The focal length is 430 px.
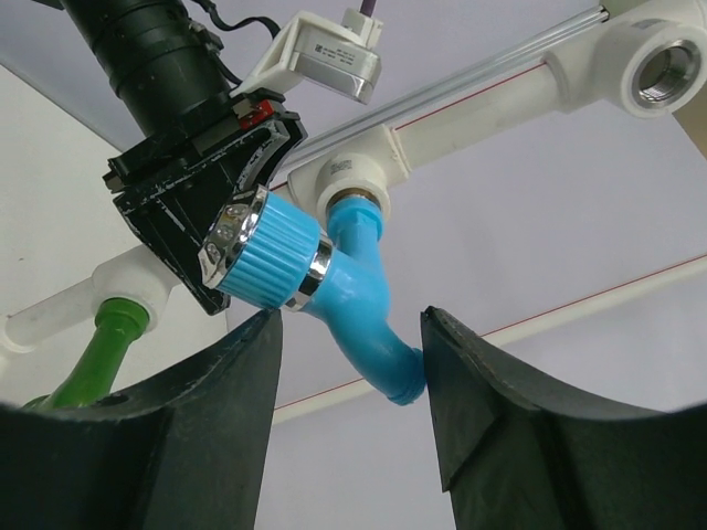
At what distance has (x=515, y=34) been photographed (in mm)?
836

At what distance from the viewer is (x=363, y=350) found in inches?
5.64

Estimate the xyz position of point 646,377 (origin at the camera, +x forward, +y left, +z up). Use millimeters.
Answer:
(627, -429, -156)

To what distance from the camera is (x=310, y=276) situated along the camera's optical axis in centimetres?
13.9

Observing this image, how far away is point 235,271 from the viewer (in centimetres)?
13.2

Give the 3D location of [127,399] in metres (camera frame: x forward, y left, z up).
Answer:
(0.075, 0.040, -0.022)

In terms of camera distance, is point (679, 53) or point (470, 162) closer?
point (679, 53)

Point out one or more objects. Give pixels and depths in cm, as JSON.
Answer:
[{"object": "blue faucet", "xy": [359, 304], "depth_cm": 14.6}, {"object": "empty tee socket", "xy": [661, 69], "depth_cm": 18.9}]

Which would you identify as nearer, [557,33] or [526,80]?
[526,80]

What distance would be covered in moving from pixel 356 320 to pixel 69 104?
0.854 metres

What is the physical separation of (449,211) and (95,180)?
2.014 feet

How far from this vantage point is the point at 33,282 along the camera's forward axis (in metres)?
0.522

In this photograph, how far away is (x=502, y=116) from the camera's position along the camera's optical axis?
219 mm

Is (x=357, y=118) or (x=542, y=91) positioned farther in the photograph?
(x=357, y=118)

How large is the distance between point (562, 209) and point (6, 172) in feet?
2.737

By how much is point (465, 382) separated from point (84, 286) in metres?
0.273

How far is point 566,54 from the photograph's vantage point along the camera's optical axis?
206mm

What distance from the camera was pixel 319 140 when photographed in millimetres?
944
